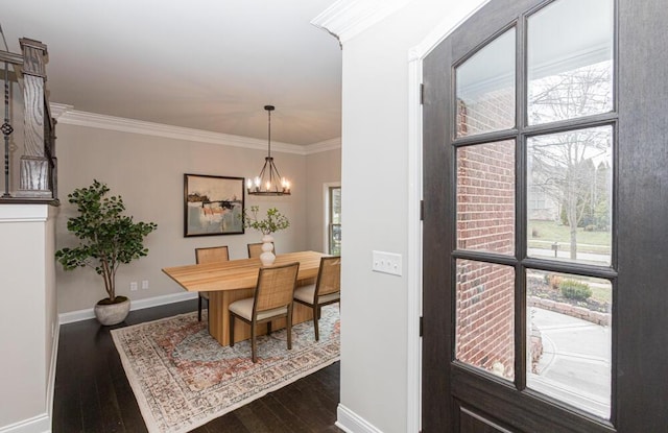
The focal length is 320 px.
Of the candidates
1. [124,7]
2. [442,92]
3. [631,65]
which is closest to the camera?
[631,65]

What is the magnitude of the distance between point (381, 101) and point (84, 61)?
2.66 metres

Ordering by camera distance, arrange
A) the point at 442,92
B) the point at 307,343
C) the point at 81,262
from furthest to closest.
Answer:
1. the point at 81,262
2. the point at 307,343
3. the point at 442,92

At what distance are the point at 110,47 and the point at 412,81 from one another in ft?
7.89

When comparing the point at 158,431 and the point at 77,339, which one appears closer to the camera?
the point at 158,431

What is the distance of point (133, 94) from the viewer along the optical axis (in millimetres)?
3502

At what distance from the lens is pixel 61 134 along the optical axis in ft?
13.3

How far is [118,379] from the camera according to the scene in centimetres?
274

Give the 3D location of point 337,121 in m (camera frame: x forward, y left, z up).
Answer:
(4.67, -0.05, 1.39)

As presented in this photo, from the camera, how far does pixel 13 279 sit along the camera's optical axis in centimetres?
195

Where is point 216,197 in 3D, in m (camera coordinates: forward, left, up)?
(5.32, 1.95, 0.31)

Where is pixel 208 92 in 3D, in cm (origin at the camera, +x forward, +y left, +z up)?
(347, 137, 135)

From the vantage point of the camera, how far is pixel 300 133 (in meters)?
5.34

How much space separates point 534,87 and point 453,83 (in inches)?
14.0

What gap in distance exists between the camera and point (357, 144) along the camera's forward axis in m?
2.03

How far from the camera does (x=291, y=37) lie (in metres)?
2.39

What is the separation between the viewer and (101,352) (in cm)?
326

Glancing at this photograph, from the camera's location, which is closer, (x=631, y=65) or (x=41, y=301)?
(x=631, y=65)

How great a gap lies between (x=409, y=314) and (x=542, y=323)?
2.05 feet

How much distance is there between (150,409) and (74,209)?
3091 mm

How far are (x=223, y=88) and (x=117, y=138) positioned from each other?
2161 mm

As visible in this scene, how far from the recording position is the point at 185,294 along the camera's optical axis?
504 centimetres

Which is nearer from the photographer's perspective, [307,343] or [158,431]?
[158,431]
